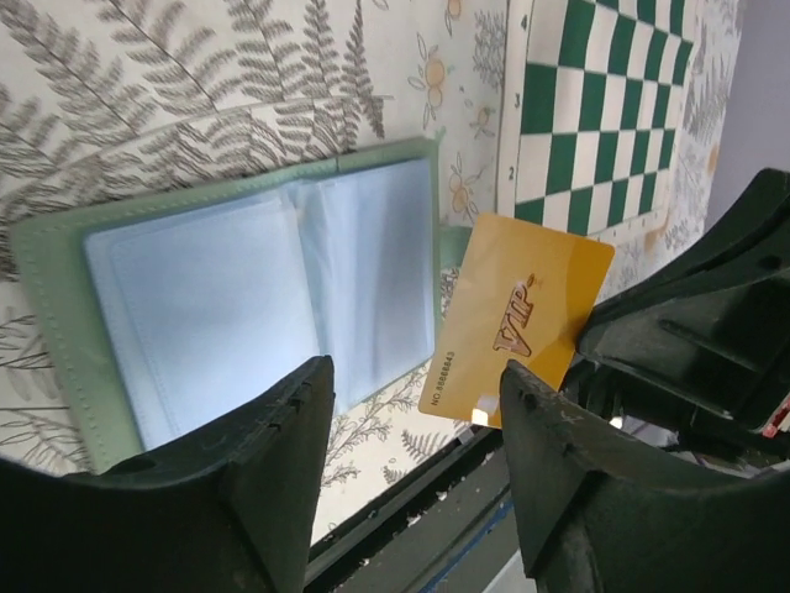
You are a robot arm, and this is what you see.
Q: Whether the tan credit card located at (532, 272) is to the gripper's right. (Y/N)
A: Y
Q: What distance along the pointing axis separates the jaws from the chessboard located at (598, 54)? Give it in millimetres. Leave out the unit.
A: 256
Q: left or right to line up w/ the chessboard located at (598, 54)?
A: right
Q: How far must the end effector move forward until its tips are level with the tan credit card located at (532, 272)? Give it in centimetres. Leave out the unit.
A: 5.4
